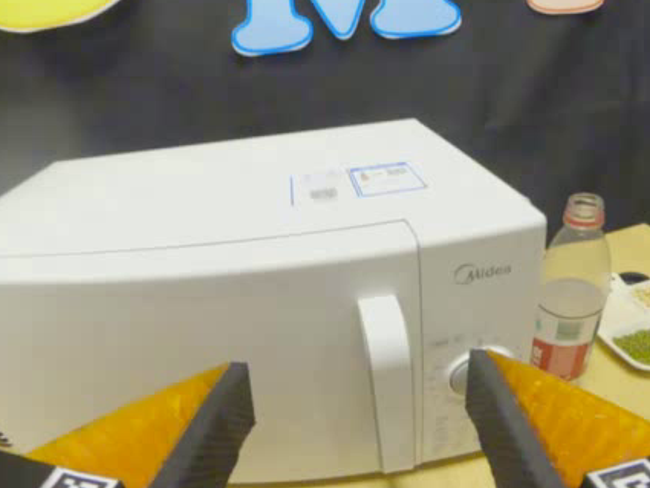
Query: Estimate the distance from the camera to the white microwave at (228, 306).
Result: 27.0 centimeters
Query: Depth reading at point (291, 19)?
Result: 65.4 centimeters
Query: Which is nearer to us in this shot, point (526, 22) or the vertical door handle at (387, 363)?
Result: The vertical door handle at (387, 363)
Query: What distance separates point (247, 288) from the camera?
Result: 26.6 centimeters
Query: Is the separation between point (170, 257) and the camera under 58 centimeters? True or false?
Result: True
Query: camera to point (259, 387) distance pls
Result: 30.6 centimeters
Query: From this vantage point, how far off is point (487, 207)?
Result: 28.8 centimeters
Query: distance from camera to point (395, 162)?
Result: 38.8 centimeters
